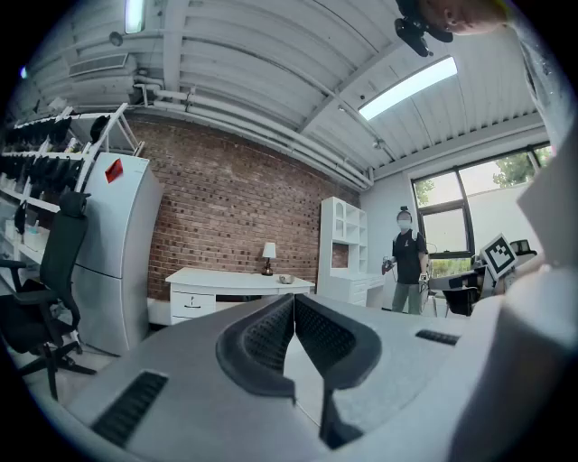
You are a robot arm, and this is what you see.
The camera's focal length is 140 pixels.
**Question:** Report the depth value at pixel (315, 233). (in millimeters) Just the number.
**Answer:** 2077

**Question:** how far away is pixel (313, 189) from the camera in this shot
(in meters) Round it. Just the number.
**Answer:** 2.16

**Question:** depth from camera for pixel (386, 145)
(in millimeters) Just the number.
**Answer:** 1857

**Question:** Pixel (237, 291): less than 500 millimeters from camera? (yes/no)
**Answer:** no

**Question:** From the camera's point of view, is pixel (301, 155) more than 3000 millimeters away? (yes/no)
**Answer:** no

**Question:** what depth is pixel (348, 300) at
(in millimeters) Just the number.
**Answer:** 1402

